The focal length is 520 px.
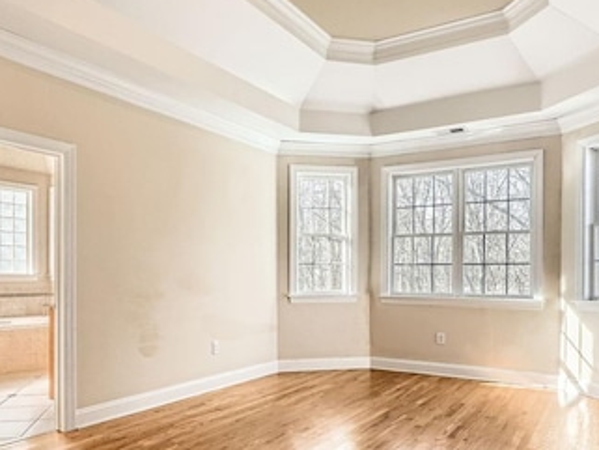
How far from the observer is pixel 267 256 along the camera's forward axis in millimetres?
6153

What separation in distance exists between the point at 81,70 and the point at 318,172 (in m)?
3.20

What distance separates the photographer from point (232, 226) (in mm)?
5622

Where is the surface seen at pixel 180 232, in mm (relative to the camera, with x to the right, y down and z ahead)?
(-1150, 90, 4935)

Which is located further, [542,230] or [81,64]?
[542,230]

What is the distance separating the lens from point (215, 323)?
17.4 ft

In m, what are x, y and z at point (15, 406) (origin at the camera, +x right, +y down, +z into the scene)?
(-2.61, 1.66, 4.49)

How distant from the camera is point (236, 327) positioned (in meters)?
5.57

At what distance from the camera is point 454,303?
6.02 meters

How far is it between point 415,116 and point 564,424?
3.49m

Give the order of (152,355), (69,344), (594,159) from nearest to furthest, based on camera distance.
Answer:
(69,344), (152,355), (594,159)

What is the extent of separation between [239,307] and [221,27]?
2798 mm

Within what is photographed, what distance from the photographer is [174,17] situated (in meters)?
4.07

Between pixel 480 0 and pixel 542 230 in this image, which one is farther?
pixel 542 230

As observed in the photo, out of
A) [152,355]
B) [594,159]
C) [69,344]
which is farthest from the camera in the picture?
[594,159]

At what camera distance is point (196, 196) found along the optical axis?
517cm

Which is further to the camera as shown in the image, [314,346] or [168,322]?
[314,346]

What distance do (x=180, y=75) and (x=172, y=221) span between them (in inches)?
51.1

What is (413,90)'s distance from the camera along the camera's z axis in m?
5.82

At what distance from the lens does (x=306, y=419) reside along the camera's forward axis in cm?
416

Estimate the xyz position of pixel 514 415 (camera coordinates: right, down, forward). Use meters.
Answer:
(1.83, 1.64, 4.36)

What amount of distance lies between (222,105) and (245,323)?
7.66ft

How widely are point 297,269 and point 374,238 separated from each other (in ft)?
3.47
